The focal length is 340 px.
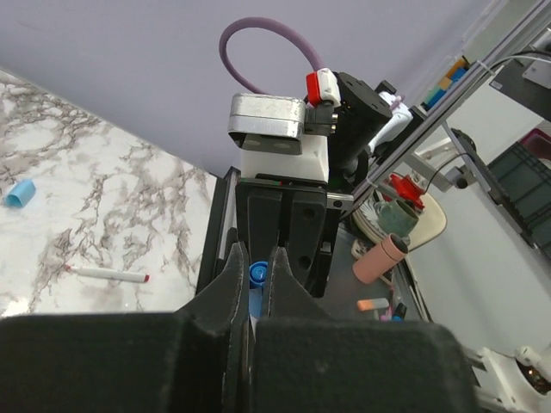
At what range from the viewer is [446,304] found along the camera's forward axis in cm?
240.7

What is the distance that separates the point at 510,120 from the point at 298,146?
2.962m

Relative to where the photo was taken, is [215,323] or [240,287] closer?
[215,323]

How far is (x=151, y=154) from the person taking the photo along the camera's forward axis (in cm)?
71.3

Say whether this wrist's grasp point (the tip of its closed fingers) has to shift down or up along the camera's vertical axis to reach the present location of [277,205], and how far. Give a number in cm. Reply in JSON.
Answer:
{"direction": "up", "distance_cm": 2.2}

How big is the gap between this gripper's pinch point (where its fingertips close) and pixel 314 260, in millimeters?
95

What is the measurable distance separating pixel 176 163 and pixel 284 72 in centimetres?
30.6

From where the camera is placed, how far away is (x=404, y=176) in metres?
1.494

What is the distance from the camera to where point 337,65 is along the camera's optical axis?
72.3 centimetres

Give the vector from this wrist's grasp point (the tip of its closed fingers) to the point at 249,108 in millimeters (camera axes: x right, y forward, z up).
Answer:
(-9, 34, 74)

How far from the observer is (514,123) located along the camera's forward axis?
2478mm

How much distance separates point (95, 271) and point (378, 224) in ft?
2.511

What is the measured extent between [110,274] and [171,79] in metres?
0.433

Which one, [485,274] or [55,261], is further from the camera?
[485,274]

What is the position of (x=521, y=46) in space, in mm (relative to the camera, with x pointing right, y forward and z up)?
(456, 625, 307)

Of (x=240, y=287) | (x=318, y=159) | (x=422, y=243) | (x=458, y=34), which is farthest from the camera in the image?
(x=422, y=243)

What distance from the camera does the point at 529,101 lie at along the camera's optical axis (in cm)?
67.8

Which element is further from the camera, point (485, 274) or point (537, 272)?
point (485, 274)

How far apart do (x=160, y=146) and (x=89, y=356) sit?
0.814 meters

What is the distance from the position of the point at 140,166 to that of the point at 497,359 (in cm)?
99.5

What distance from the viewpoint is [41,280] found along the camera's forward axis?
42.2 cm

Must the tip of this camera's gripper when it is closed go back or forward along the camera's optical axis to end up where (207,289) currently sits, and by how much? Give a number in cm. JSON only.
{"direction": "back", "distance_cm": 5.5}

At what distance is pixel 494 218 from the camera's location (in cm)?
238.1

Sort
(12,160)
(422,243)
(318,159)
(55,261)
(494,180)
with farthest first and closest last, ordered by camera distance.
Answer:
(422,243)
(494,180)
(12,160)
(55,261)
(318,159)

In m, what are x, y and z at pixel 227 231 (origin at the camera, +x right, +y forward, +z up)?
(-0.101, 0.682, -0.041)

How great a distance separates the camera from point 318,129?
201 millimetres

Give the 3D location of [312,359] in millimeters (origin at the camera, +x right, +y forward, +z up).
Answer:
(3, 31, -14)
